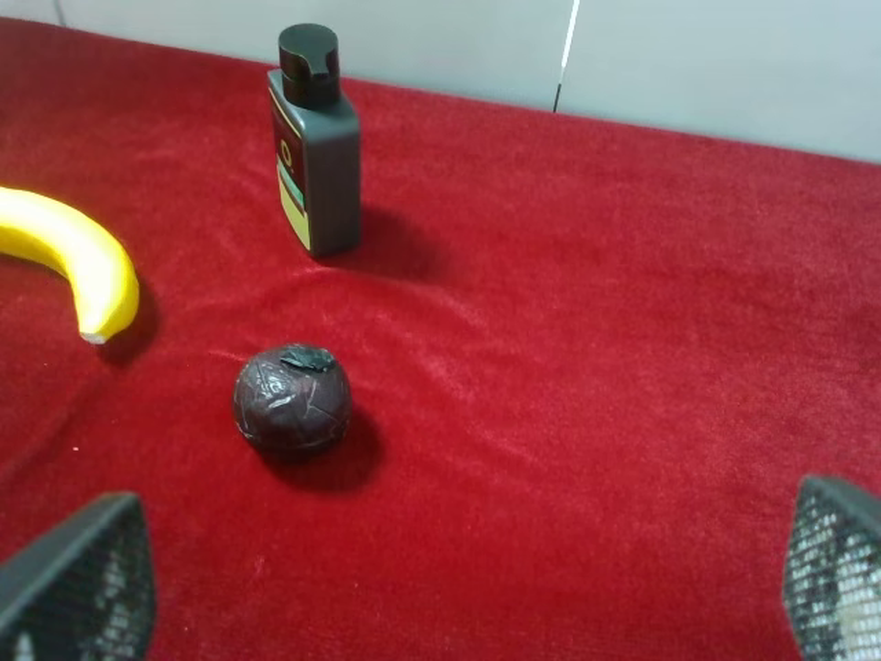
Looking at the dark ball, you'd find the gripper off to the right in this shot.
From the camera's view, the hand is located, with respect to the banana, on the right.
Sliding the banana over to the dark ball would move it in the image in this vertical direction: down.
